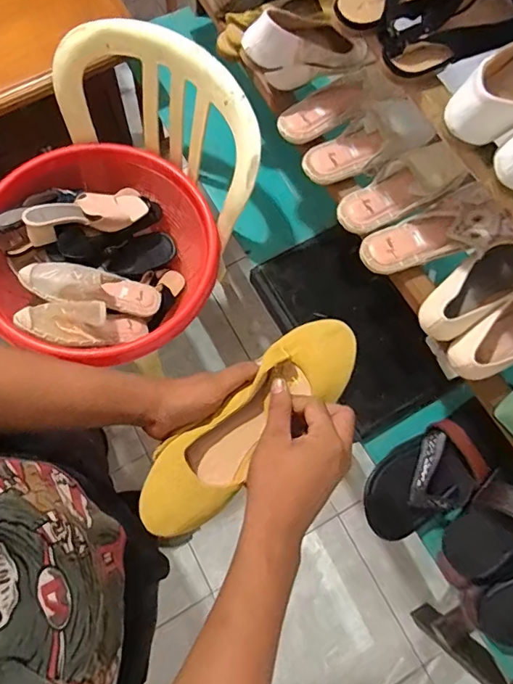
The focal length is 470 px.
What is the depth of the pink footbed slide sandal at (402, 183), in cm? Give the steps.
Edges: (338, 222), (457, 156)
Physical size ≈ 20.1 cm
Apparent size = sqrt((457 - 338)^2 + (222 - 156)^2) = 136 px
Depth = focal length * physical size / apparent size = 470 * 20.1 / 136 = 69.5 cm
